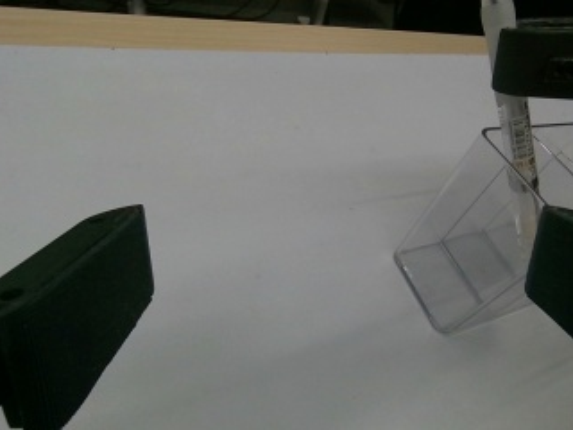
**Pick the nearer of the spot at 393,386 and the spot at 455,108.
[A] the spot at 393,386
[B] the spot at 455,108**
A

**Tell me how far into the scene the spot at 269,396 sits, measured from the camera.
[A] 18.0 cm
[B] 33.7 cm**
A

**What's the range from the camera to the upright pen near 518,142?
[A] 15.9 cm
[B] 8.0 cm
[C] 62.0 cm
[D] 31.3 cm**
A

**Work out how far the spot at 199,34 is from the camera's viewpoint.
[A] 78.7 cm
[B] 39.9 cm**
B

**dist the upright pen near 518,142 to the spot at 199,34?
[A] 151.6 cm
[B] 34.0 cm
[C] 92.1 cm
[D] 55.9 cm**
B

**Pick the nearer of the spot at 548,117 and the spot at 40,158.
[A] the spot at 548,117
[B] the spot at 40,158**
B

